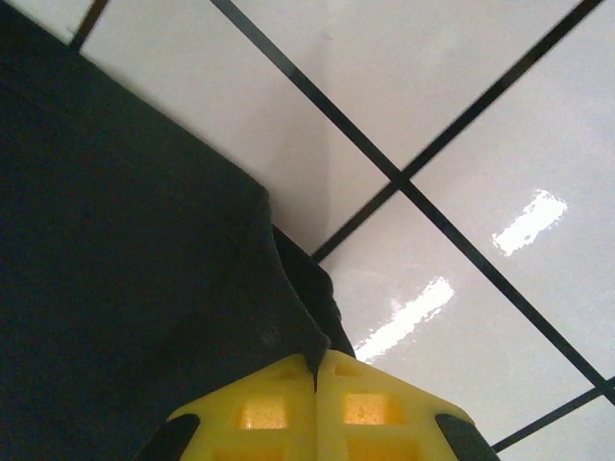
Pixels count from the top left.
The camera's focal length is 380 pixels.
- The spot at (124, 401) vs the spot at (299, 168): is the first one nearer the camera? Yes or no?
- No.
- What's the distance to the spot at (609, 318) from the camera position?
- Roughly 120 millimetres.
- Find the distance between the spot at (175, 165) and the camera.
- Roughly 119 millimetres.
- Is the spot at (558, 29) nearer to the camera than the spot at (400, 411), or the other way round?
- The spot at (400, 411).
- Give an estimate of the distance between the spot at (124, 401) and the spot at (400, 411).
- Roughly 127 millimetres.
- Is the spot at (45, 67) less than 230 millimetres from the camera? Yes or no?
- Yes.
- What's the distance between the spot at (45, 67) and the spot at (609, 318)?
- Roughly 193 millimetres.
